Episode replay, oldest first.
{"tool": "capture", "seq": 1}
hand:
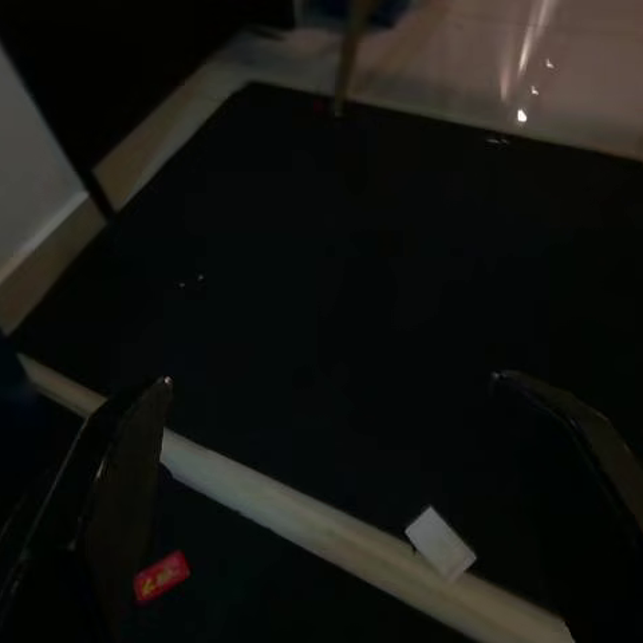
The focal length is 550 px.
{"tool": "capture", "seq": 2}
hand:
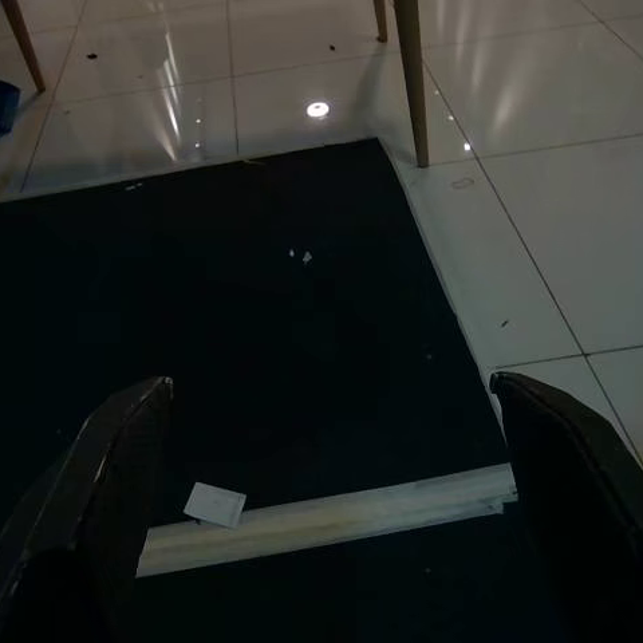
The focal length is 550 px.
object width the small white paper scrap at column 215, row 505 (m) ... 0.05
